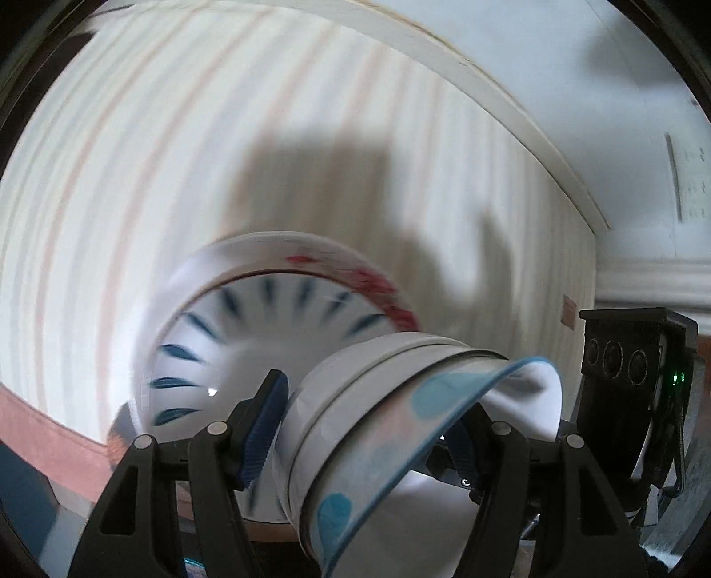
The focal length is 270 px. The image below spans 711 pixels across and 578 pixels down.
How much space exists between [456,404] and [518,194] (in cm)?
35.2

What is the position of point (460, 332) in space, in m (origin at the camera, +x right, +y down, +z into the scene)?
(0.102, 0.031, 0.259)

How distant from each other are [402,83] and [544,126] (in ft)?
0.82

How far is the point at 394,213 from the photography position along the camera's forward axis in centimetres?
22.2

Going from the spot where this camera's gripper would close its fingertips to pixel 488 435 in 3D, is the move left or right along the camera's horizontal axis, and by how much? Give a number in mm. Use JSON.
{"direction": "right", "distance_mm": 40}

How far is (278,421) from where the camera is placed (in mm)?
94

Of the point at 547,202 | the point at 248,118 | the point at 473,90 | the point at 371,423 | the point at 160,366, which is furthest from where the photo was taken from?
the point at 547,202

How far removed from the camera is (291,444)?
80mm

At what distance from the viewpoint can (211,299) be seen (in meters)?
0.15

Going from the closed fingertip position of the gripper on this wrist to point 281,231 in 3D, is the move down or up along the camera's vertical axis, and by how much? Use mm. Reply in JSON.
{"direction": "up", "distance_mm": 83}

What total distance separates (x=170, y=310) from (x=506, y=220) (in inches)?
13.77

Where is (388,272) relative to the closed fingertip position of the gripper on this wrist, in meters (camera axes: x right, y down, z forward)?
(0.025, -0.058, 0.090)

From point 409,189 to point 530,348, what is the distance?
0.911 ft

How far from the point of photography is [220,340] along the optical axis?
16.1 cm

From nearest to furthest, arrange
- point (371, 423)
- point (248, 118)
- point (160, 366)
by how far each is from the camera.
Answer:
point (371, 423)
point (160, 366)
point (248, 118)

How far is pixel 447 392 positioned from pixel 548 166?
0.50 m

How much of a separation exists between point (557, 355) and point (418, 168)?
38.9cm

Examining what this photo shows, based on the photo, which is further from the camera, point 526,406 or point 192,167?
point 192,167

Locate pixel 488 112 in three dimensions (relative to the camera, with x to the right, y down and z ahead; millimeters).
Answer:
(189, -272, 290)

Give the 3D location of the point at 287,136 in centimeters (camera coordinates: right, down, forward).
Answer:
(-5.5, -12.9, 18.1)

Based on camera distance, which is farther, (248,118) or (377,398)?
(248,118)

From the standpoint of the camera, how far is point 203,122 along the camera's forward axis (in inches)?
6.01

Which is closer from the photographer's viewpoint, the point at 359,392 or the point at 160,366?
the point at 359,392

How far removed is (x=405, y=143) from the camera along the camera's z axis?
22.5cm

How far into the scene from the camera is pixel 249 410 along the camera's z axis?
0.270 ft

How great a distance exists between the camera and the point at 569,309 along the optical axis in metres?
0.39

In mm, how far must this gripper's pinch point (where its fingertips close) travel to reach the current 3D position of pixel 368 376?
49
